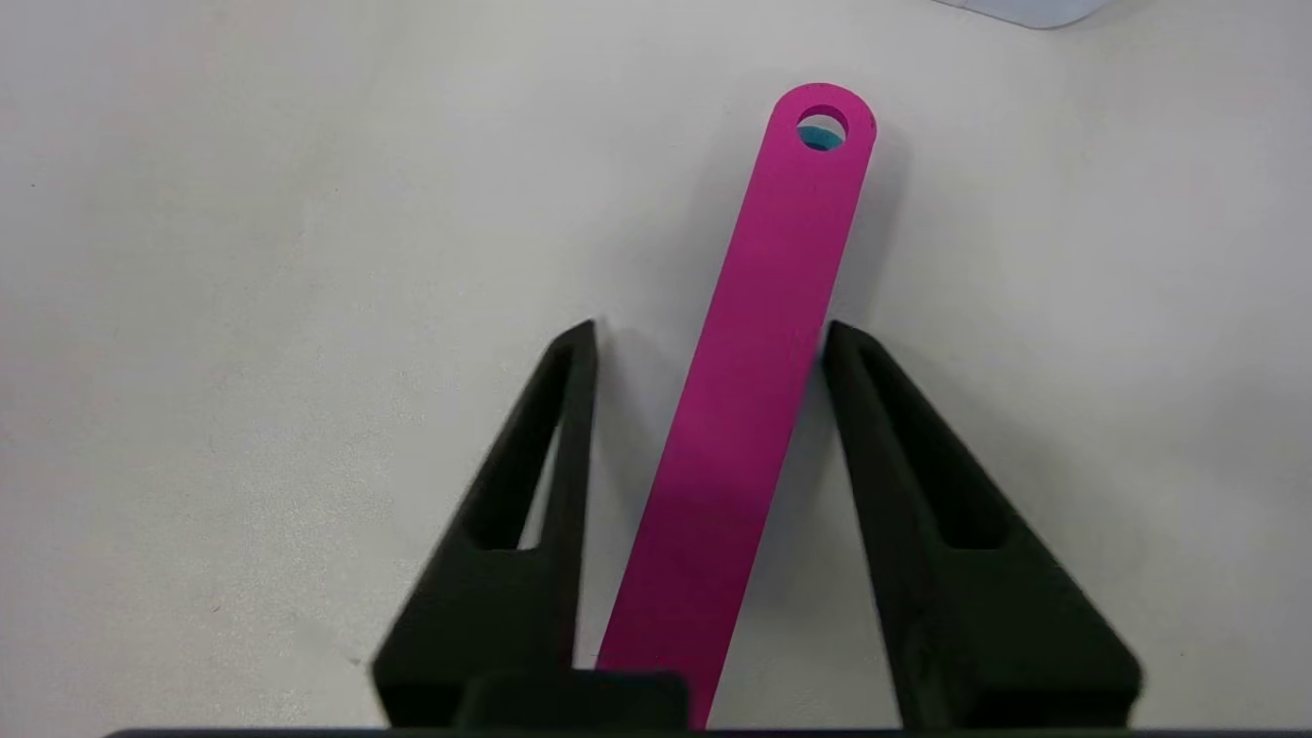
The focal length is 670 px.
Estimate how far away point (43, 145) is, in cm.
13.4
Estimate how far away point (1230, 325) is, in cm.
12.6
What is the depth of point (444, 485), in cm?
12.2
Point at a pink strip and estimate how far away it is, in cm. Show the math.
Position in the image: (740, 403)
Edge pixels: (686, 383), (796, 416)
Apparent size = sqrt((796 - 686)^2 + (416 - 383)^2) = 115 px
Physical size ≈ 1.9 cm
Depth = focal length * physical size / apparent size = 670 * 1.9 / 115 = 11.1 cm
